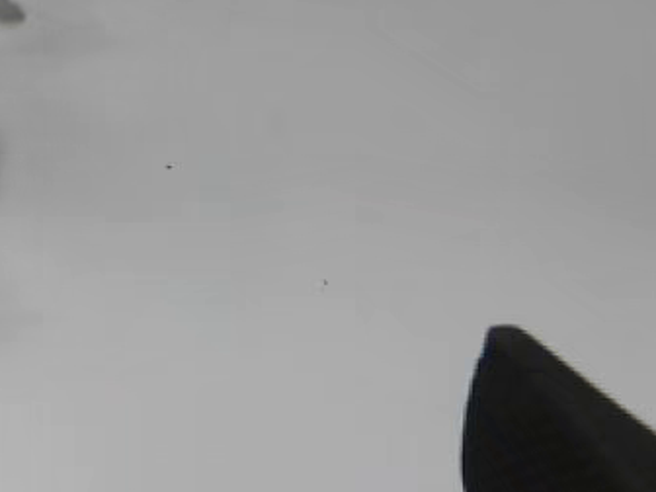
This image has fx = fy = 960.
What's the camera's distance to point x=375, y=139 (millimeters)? 441
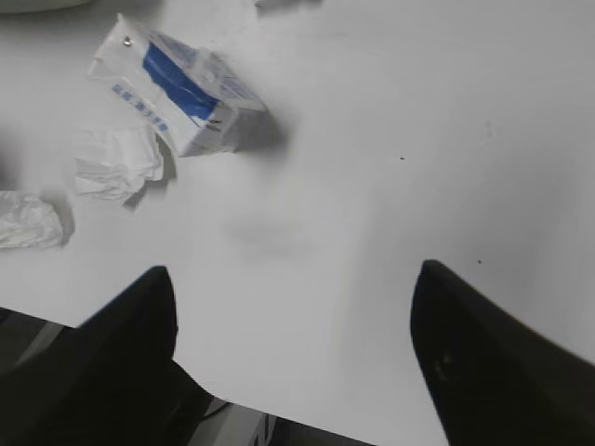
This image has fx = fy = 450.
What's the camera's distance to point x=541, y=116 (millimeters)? 293
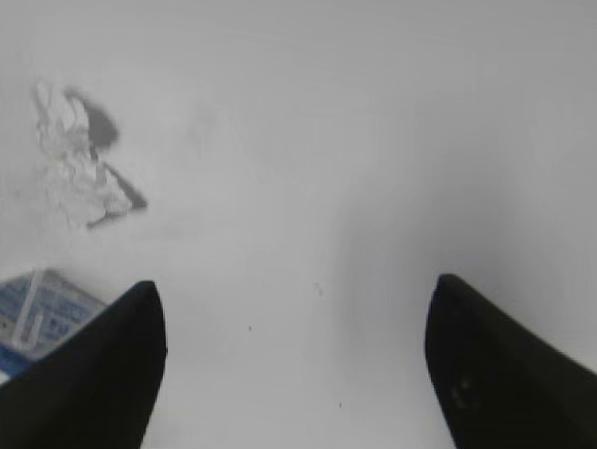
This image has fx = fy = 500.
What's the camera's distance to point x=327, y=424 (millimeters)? 378
